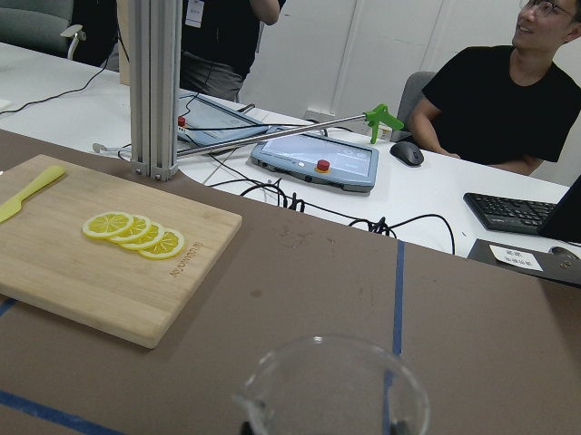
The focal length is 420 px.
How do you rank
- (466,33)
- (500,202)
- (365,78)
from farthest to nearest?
(365,78), (466,33), (500,202)

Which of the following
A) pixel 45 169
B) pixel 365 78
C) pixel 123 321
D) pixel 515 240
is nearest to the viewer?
pixel 123 321

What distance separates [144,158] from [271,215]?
211mm

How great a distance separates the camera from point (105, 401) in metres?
0.357

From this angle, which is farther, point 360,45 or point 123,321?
point 360,45

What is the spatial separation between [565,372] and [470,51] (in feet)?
4.181

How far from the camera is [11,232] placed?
0.482 metres

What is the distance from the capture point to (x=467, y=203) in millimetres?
1011

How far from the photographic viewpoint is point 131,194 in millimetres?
585

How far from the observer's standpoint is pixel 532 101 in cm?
136.1

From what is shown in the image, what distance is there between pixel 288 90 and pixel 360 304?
85.06 inches

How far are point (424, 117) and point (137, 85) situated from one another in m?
1.201

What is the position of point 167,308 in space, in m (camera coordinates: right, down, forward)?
(-0.127, 0.095, 0.431)

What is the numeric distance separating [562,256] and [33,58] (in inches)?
60.97

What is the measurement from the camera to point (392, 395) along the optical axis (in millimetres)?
363

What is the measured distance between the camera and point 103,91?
1203 mm

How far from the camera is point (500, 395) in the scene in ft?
1.429

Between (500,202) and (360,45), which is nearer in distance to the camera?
(500,202)

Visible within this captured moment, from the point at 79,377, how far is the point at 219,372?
122 millimetres

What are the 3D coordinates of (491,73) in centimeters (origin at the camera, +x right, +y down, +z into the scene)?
(66.9, -47.7, 140.3)

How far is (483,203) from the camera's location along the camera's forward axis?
992 mm

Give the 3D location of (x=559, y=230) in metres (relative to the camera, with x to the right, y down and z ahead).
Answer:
(0.418, 0.023, 0.654)

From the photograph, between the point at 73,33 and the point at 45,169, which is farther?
the point at 73,33
